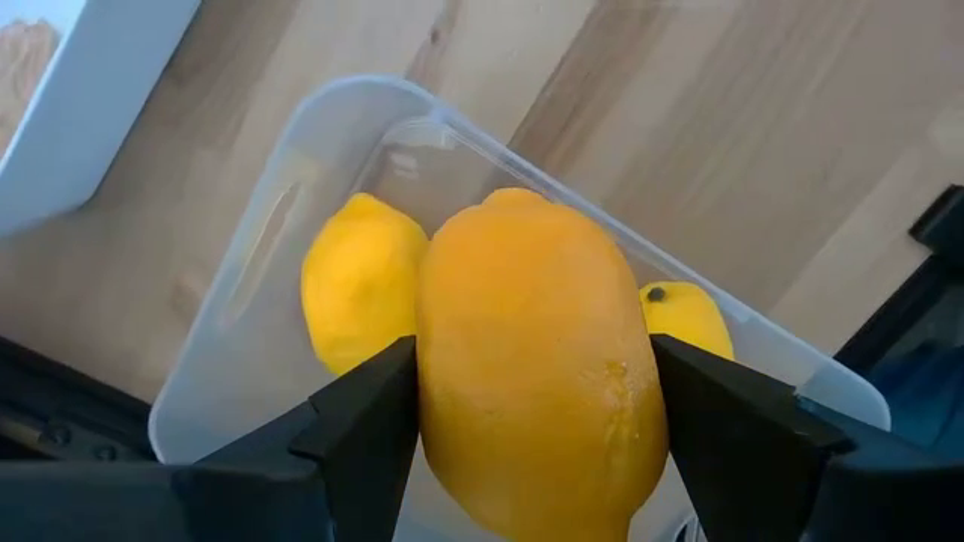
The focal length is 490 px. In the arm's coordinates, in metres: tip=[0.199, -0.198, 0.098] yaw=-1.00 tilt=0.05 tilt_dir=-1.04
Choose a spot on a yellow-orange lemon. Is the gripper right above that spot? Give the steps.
Yellow-orange lemon: at (544, 362)
Spot straight below the gripper: (531, 360)
Offset right in the image ≈ -0.002 m
Offset up in the image ≈ 0.014 m
Image right, in the arm's axes = (cos(yaw), sin(yaw)) = (cos(-1.00), sin(-1.00)) = (0.540, -0.841)
Image up, in the arm's axes = (-sin(yaw), cos(yaw)) = (0.841, 0.540)
Move = offset right × image right + offset up × image up = -0.002 × (0.540, -0.841) + 0.014 × (0.841, 0.540) = (0.011, 0.009) m
Goal = tip + move = (0.199, -0.198) + (0.011, 0.009) = (0.210, -0.189) m
Length of the move = √(0.011² + 0.009²) = 0.014 m
Lined up (within 0.02 m)? 0.014 < 0.02, so yes
